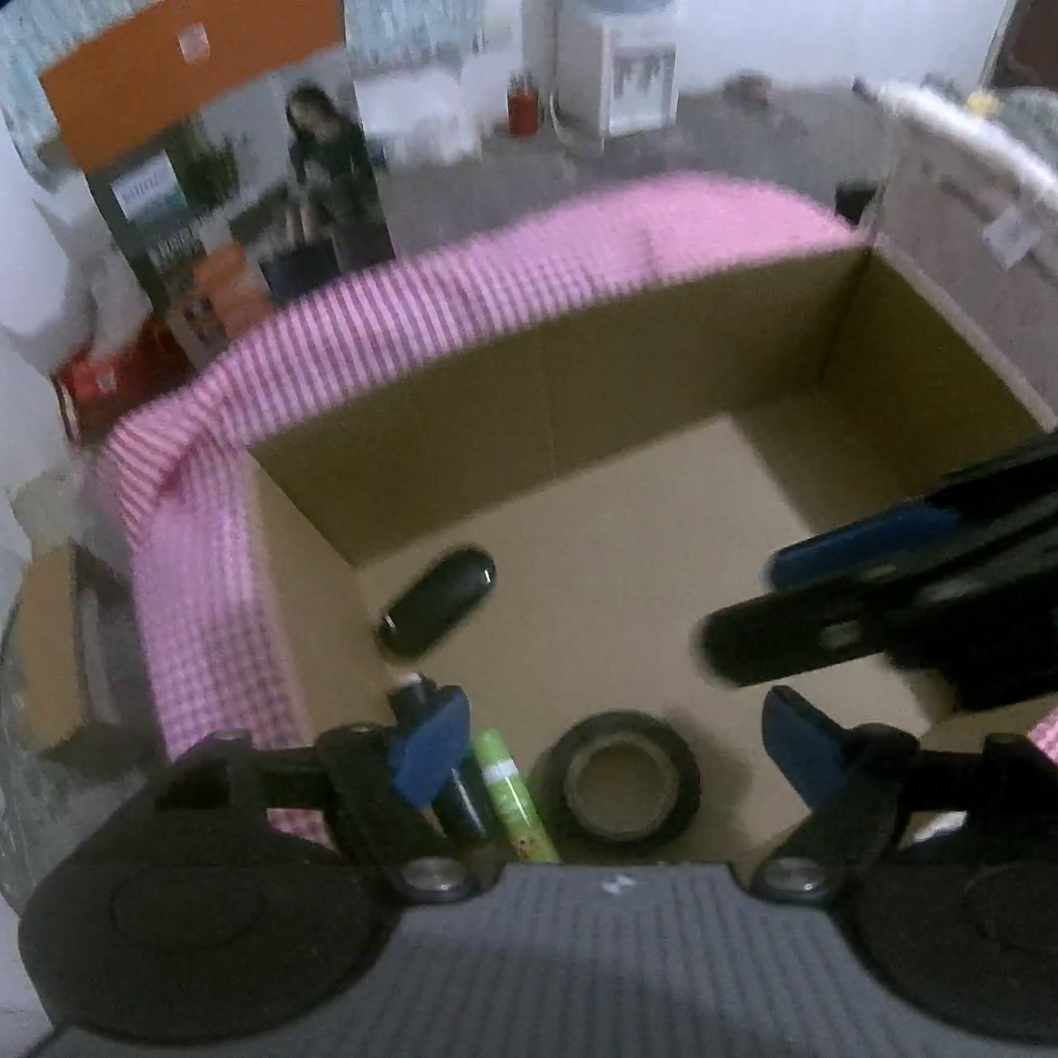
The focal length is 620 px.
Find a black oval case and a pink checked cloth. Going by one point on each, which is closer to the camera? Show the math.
Black oval case: pixel (439, 600), depth ≈ 28.7 cm
Pink checked cloth: pixel (531, 259), depth ≈ 39.9 cm
Comparison: 28.7 < 39.9
Closer to the camera: black oval case
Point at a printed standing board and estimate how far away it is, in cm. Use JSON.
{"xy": [226, 196], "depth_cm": 70.6}
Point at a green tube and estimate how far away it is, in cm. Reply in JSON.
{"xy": [515, 798], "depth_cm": 24.0}
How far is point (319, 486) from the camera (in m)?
0.251
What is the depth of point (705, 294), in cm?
26.3
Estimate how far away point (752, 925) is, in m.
0.054
